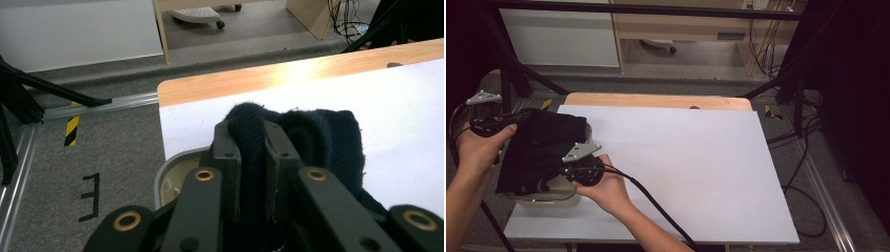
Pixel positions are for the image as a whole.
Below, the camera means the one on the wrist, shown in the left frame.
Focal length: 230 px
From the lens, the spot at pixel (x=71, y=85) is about 1.33 m away.
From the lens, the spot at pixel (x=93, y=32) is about 1.22 m away.
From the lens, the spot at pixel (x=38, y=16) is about 1.10 m away.
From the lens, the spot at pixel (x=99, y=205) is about 0.91 m away.
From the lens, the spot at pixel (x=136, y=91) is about 1.32 m away.
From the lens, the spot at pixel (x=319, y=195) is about 0.06 m away.
